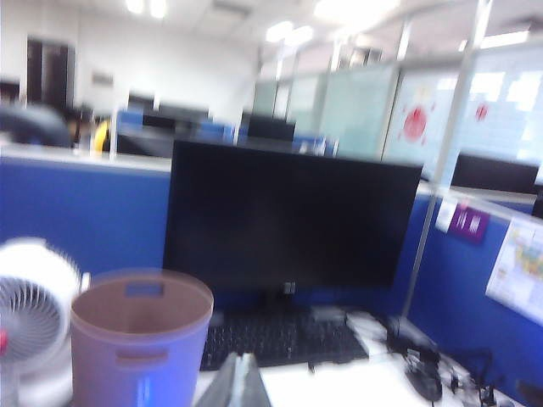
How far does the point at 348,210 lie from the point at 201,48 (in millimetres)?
5262

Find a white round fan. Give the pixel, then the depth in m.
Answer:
(34, 306), 0.658 m

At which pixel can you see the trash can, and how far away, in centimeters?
(140, 340), 48.8 centimeters

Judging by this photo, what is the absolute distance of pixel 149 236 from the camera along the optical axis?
0.959 m

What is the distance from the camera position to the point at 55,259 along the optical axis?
73.4 centimetres

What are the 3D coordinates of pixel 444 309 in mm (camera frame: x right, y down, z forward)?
(494, 313, 1156)

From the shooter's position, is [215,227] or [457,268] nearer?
[215,227]

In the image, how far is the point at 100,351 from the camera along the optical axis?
496mm

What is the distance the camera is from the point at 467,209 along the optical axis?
1.087 metres

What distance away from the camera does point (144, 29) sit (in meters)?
5.245

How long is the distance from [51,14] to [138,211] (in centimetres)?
533.5

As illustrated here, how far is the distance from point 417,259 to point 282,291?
53.4 centimetres

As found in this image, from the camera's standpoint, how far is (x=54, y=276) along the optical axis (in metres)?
0.693

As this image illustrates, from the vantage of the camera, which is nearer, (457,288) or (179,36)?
(457,288)

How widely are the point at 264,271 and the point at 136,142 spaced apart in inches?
20.50

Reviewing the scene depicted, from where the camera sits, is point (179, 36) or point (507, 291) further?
point (179, 36)

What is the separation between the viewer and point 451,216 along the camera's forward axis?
44.91 inches

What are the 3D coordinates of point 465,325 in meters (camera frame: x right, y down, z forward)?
(0.521, 0.337, 1.082)

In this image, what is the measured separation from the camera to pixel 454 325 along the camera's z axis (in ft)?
3.668
